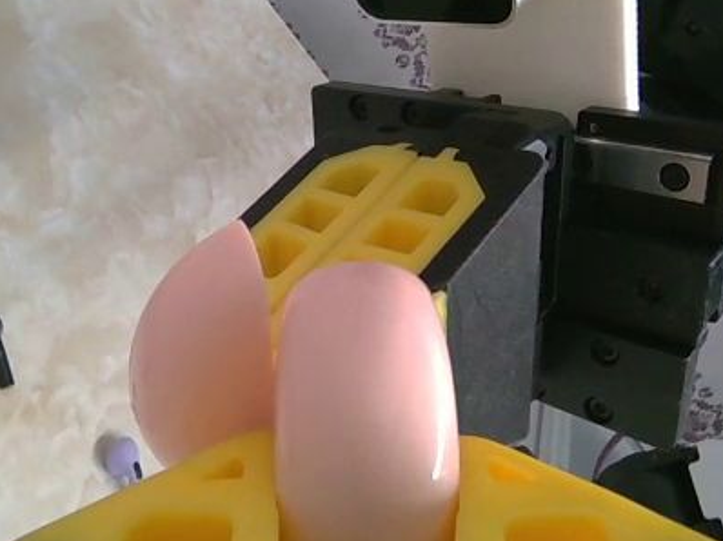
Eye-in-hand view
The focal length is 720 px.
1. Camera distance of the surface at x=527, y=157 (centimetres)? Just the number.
13
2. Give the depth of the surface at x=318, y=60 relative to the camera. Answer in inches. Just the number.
28
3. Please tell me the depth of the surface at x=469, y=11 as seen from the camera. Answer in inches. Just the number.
6
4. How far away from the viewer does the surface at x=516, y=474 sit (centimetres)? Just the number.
8
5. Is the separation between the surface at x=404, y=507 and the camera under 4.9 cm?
no
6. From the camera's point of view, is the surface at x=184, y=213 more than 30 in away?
no
